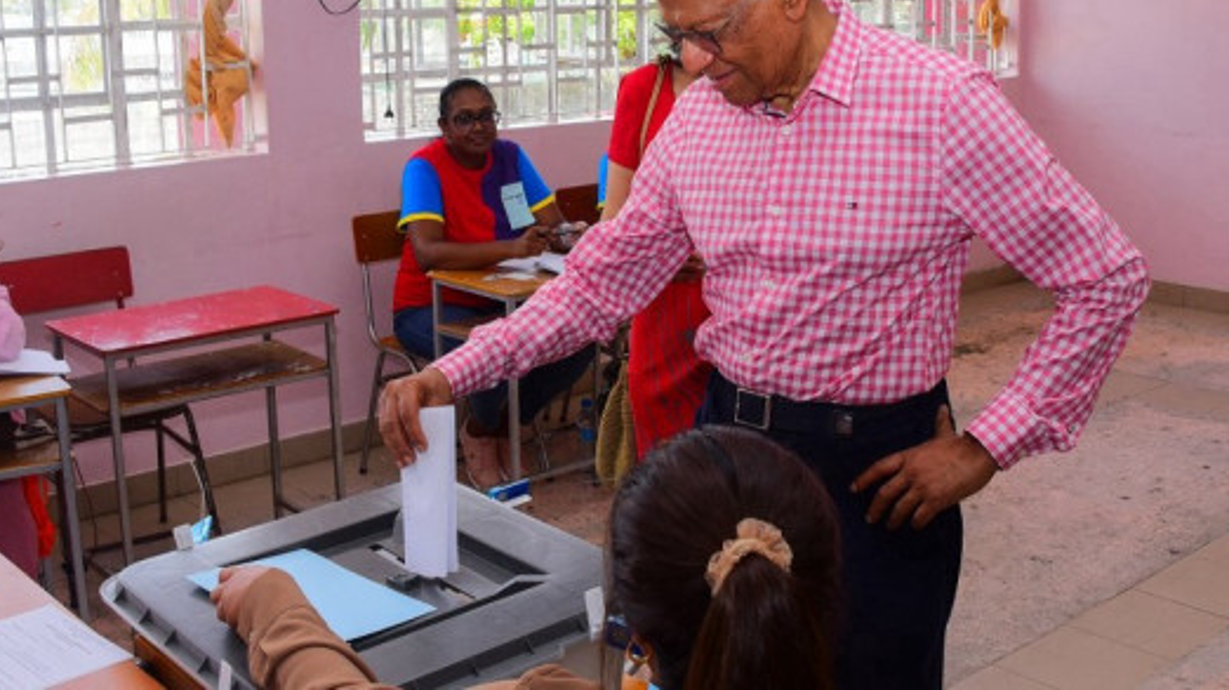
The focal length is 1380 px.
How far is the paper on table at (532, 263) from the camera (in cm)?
456.1
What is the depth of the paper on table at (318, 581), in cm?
155.7
